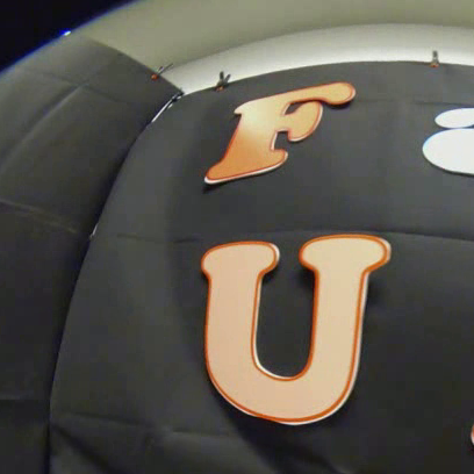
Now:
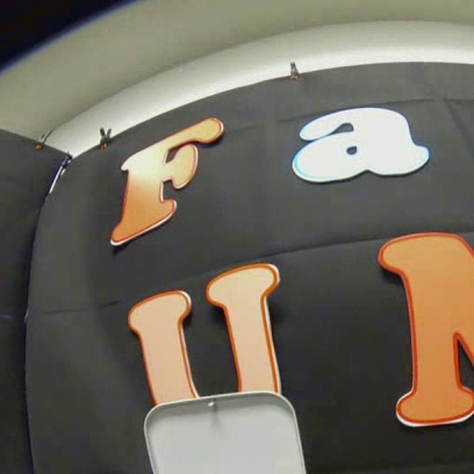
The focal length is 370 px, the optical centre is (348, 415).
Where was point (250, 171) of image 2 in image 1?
[375, 142]
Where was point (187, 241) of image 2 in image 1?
[291, 195]
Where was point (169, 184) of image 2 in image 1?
[283, 135]
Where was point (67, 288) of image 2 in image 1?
[145, 215]
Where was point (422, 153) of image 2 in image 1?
out of view
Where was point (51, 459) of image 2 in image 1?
[74, 390]
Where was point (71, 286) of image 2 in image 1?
[150, 214]
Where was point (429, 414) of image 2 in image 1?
out of view
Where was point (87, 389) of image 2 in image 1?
[136, 326]
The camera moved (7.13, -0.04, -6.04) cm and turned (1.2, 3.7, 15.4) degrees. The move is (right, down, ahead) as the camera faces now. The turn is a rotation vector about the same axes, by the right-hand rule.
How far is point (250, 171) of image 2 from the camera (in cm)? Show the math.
Same point in image 1: (375, 142)
Lens distortion: too large to triangulate
Depth by eye ≈ 59.3 cm
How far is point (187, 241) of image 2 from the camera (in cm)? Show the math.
Same point in image 1: (291, 195)
Lens distortion: too large to triangulate
Depth by eye ≈ 63.0 cm
